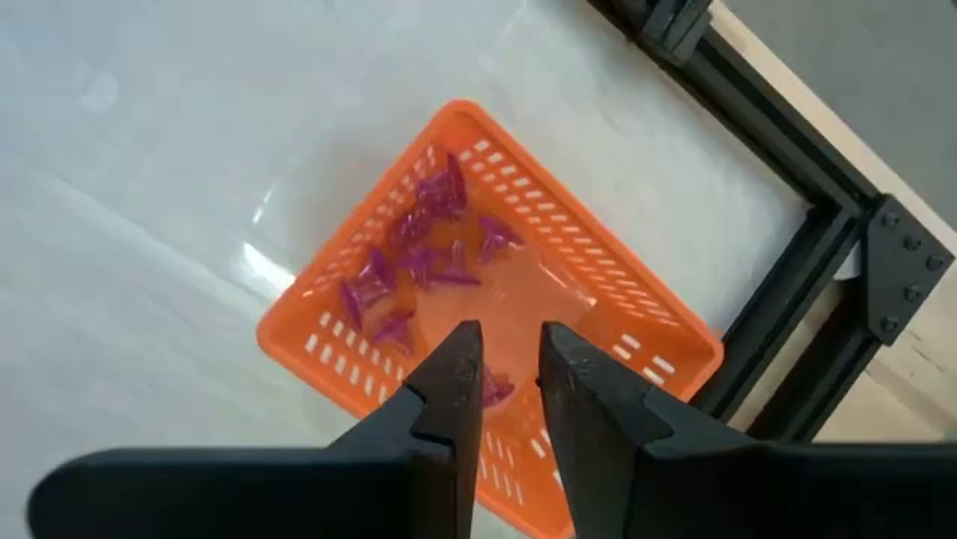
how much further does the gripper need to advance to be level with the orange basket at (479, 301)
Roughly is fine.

It's 122 millimetres.

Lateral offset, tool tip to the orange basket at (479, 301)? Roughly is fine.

That's 9 millimetres to the left.

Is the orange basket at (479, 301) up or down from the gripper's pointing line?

Go down.

